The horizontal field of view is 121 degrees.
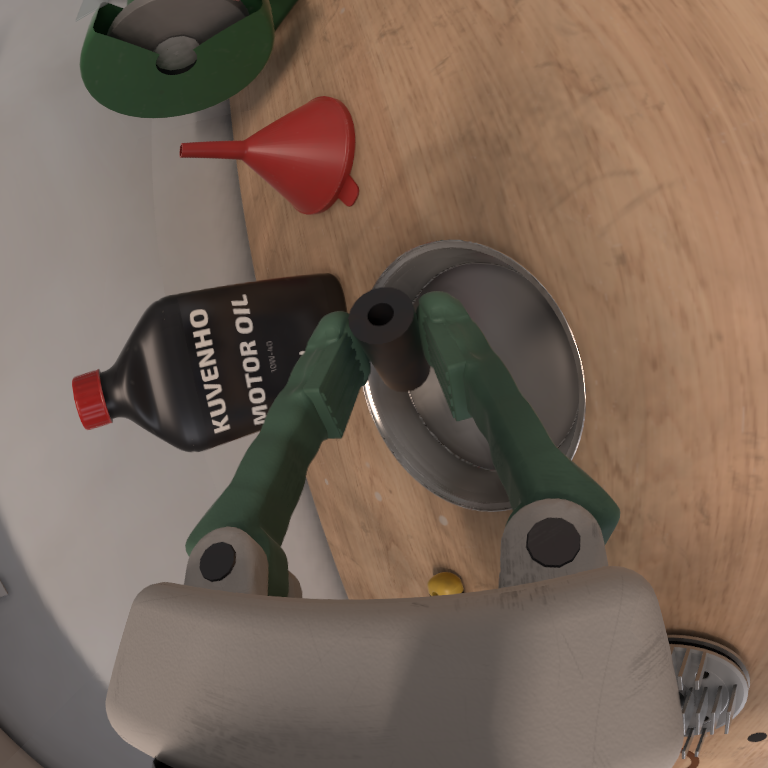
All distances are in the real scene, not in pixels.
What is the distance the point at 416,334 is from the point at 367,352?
1.8 cm

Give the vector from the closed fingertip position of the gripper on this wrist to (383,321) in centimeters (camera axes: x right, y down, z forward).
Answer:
(-0.3, -0.4, -0.6)

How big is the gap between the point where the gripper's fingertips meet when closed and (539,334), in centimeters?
8.5

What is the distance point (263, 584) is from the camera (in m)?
0.062

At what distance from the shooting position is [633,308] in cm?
14.1

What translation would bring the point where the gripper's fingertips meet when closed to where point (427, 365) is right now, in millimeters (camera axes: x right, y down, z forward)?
(14, 10, 11)

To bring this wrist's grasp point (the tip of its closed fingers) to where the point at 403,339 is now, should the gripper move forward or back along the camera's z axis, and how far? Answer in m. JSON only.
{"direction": "back", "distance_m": 0.020}

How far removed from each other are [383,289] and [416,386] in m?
0.046

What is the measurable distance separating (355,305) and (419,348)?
0.028 metres

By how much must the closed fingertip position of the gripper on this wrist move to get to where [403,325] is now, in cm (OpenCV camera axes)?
(0.3, -0.1, -2.2)

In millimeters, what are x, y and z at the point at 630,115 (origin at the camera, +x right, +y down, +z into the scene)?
(115, -125, 108)

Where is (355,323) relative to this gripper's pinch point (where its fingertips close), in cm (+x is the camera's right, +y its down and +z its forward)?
(-1.2, -0.2, -1.7)

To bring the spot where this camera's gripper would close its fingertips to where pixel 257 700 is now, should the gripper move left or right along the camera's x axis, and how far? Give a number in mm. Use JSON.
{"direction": "left", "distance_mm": 19}

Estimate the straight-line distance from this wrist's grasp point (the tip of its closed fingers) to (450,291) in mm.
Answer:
89

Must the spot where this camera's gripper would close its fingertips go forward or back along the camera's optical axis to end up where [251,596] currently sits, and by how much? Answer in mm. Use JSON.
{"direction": "back", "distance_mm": 87}

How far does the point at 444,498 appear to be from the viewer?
21.4cm

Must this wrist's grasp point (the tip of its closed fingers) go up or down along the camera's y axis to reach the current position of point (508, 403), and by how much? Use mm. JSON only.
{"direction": "down", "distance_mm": 22}

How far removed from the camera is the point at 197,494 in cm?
38.3

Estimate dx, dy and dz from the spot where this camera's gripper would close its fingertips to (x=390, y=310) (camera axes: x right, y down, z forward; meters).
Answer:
(-0.001, -0.007, -0.014)

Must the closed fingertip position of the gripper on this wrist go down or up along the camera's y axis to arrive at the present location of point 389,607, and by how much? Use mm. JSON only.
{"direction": "down", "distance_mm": 47}
